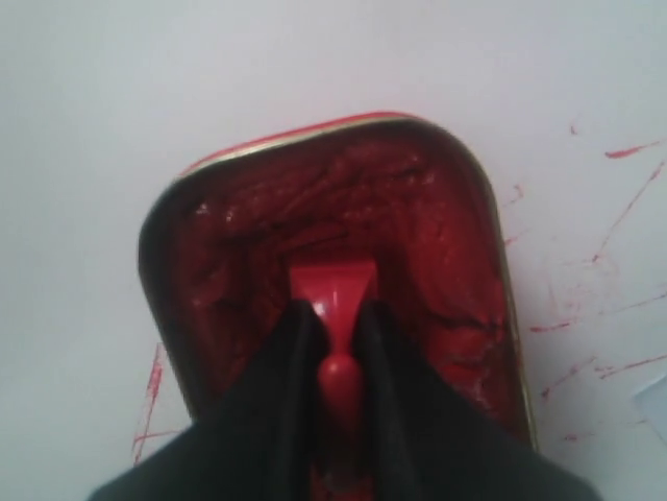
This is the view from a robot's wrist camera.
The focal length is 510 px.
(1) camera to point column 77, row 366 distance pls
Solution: 18.2 centimeters.
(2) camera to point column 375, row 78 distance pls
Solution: 16.0 centimeters.
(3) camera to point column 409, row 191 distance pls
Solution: 13.4 centimeters.
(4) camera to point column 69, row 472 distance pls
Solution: 18.6 centimeters.
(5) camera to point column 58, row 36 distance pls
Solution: 17.5 centimeters.
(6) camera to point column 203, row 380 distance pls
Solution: 13.7 centimeters.
